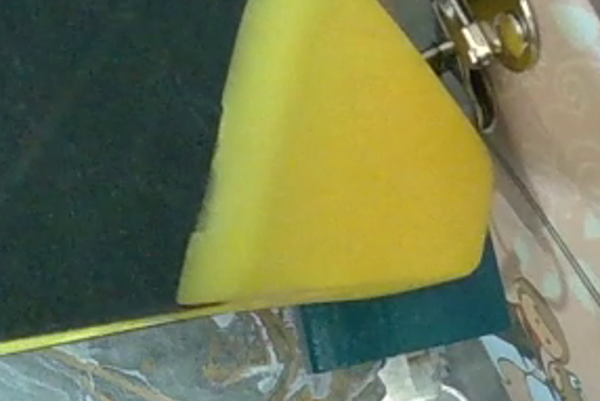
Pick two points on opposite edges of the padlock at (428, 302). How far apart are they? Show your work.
Real span ≈ 2.4 cm
Opposite edges: (303, 333), (502, 284)
Apparent span = sqrt((502 - 303)^2 + (333 - 284)^2) = 205 px
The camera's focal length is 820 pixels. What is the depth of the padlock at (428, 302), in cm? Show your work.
Depth = focal length * real span / apparent span = 820 * 2.4 / 205 = 9.6 cm
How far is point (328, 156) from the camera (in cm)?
7.0
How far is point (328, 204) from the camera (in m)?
0.071
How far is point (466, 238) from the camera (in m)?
0.088
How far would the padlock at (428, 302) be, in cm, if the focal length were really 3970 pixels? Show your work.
Depth = focal length * real span / apparent span = 3970 * 2.4 / 205 = 46.5 cm
